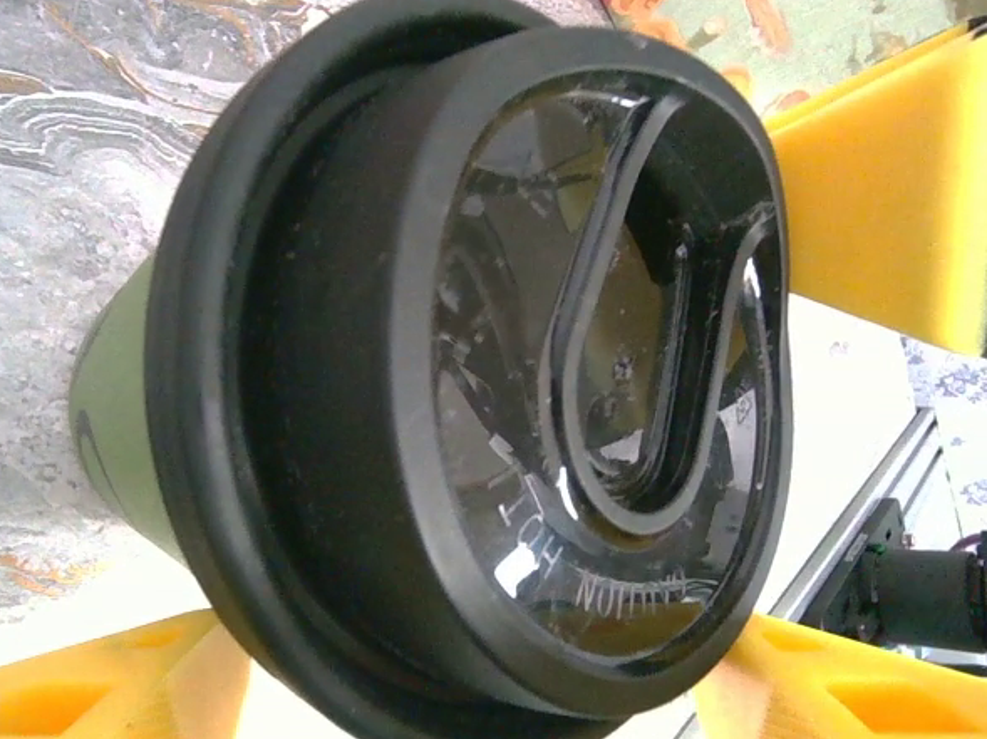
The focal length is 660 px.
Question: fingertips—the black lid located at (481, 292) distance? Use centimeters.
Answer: 5

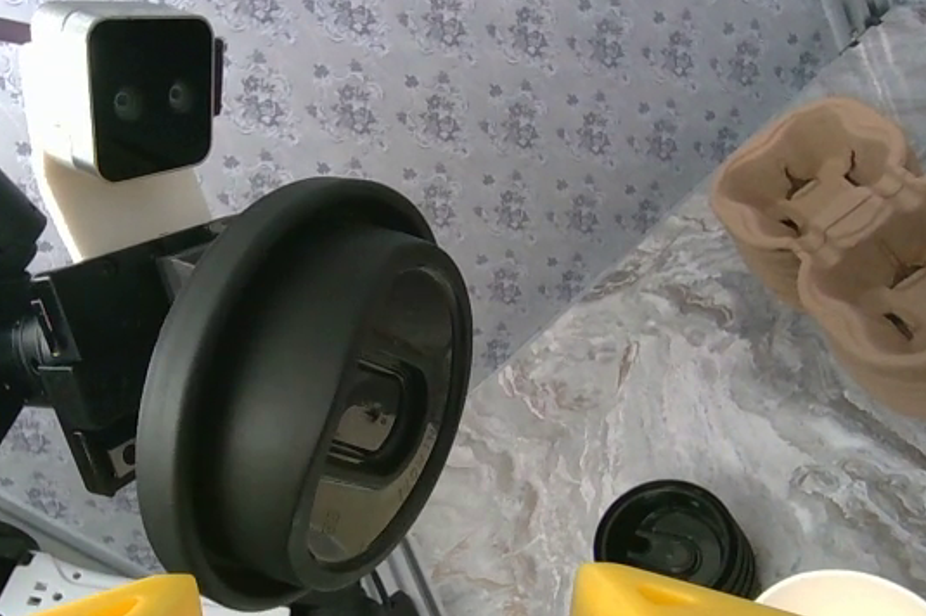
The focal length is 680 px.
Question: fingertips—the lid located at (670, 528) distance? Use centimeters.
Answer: 41

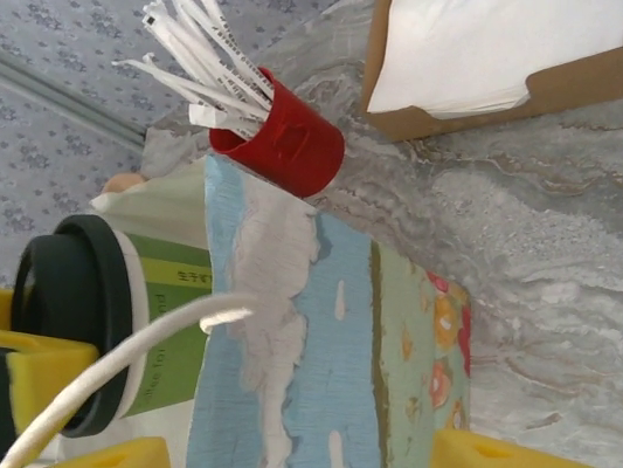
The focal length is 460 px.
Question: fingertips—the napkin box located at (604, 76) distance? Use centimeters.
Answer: 36

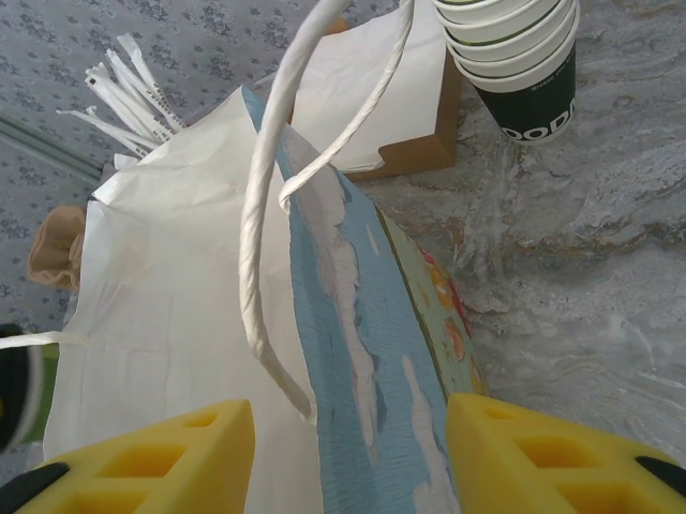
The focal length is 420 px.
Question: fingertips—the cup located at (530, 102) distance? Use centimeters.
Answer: 31

